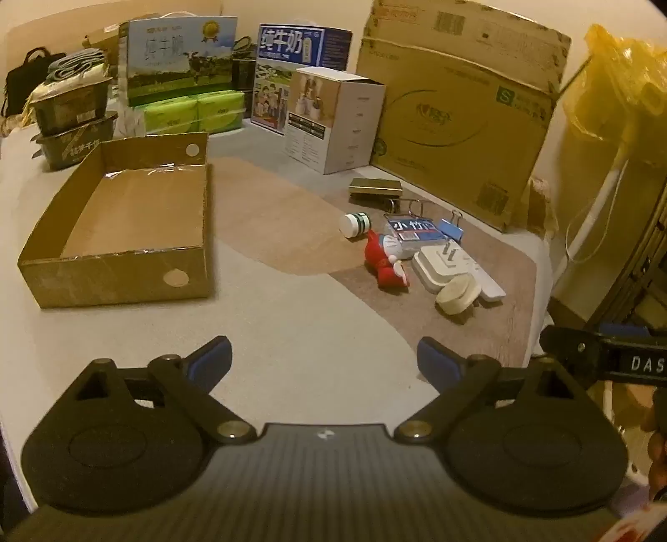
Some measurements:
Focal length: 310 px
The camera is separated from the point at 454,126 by four hundred ninety-two millimetres.
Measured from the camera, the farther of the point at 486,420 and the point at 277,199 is the point at 277,199.
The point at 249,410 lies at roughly two hundred twenty-six millimetres from the camera.
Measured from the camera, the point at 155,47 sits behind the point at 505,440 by four hundred twenty-two millimetres.
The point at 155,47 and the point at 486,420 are seven hundred sixty-three millimetres apart.
